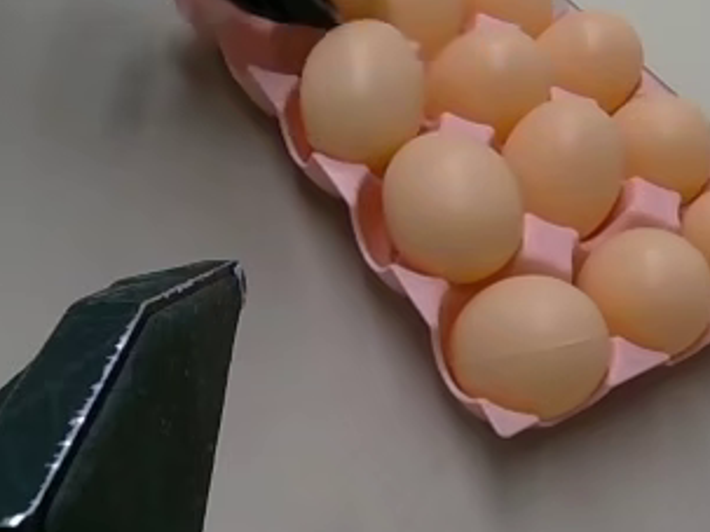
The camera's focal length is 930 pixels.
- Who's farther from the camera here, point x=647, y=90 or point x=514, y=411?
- Looks like point x=647, y=90.
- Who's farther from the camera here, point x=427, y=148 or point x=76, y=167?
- Looks like point x=76, y=167.
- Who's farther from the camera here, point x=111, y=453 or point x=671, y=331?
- Looks like point x=671, y=331.
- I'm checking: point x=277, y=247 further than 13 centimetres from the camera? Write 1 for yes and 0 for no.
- 1
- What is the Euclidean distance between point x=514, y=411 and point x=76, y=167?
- I'd say 16.6 centimetres.
